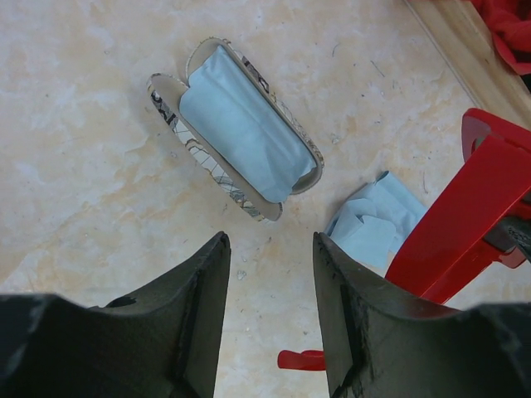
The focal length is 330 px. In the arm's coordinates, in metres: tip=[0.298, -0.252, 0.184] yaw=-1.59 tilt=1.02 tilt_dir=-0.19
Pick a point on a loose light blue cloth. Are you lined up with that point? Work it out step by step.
Loose light blue cloth: at (377, 219)
Spot straight below the gripper: (227, 240)
Gap right in the image ~ 0.154 m
Gap up in the image ~ 0.022 m
Image right, in the arm's axes = (cos(yaw), sin(yaw)) = (cos(-1.59), sin(-1.59)) = (-0.019, -1.000)
Image up, in the arm's axes = (-sin(yaw), cos(yaw)) = (1.000, -0.019)
Move = gap right * image right + gap up * image up = 0.154 * (-0.019, -1.000) + 0.022 * (1.000, -0.019) = (0.019, -0.154) m
New position = tip + move = (0.298, -0.252) + (0.019, -0.154) = (0.317, -0.406) m
Distance to move = sqrt(0.019**2 + (-0.154)**2) = 0.155 m
Lined up (within 0.02 m)? 0.155 >= 0.02, so no
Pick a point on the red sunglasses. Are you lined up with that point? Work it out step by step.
Red sunglasses: at (465, 215)
Spot straight below the gripper: (227, 240)
Gap right in the image ~ 0.048 m
Gap up in the image ~ 0.008 m
Image right, in the arm's axes = (cos(yaw), sin(yaw)) = (cos(-1.59), sin(-1.59)) = (-0.019, -1.000)
Image up, in the arm's axes = (-sin(yaw), cos(yaw)) = (1.000, -0.019)
Move = gap right * image right + gap up * image up = 0.048 * (-0.019, -1.000) + 0.008 * (1.000, -0.019) = (0.007, -0.048) m
New position = tip + move = (0.298, -0.252) + (0.007, -0.048) = (0.305, -0.300) m
Distance to move = sqrt(0.007**2 + (-0.048)**2) = 0.049 m
Lined up (within 0.02 m)? 0.049 >= 0.02, so no
